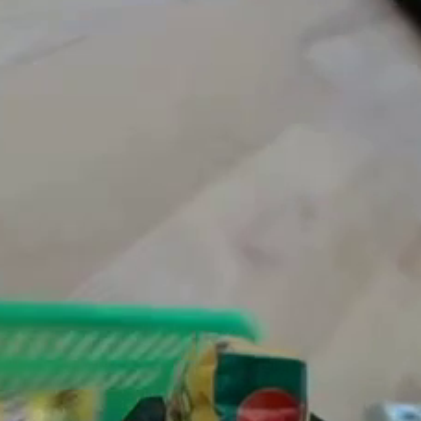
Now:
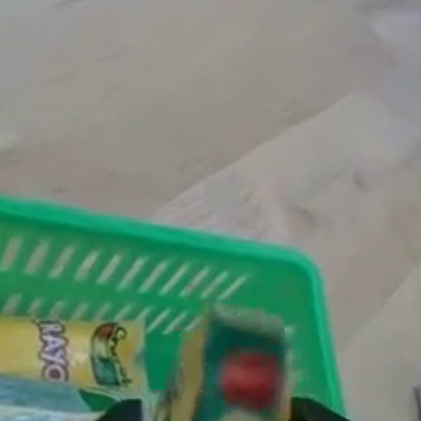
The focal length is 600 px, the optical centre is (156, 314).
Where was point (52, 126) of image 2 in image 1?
[3, 194]
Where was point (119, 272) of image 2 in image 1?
[70, 347]
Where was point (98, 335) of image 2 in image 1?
[55, 404]
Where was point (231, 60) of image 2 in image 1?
[175, 106]
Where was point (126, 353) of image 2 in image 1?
[86, 414]
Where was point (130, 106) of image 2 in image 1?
[78, 165]
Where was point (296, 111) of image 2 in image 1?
[240, 151]
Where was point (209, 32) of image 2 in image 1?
[151, 81]
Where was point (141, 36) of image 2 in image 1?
[85, 93]
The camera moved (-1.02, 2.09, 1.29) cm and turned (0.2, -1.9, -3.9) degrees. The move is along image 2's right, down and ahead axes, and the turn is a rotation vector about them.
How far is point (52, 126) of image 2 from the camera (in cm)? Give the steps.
Match in image 1: (3, 194)
Lens distortion: small
Corrected for the turn = (3, 194) rotated by (-0.2, 1.9, 3.9) degrees = (32, 188)
Parallax in y = 188 − 126 = 62 px
Pixels from centre = 188 − 314 = -126 px
Depth = (focal length × move down − pixels from centre × move ahead) ÷ parallax = (600 × 2.09 − (-126) × 1.29) ÷ 62 = (1254 − (-162.54)) ÷ 62 = 1416.54 ÷ 62 = 22.8 cm
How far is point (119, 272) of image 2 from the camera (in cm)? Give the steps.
Match in image 1: (70, 347)
Lens distortion: small
Corrected for the turn = (70, 347) rotated by (-0.2, 1.9, 3.9) degrees = (88, 344)
Parallax in y = 344 − 272 = 72 px
Pixels from centre = 344 − 314 = 30 px
Depth = (focal length × move down − pixels from centre × move ahead) ÷ parallax = (600 × 2.09 − 30 × 1.29) ÷ 72 = (1254 − 38.7) ÷ 72 = 1215.3 ÷ 72 = 16.9 cm
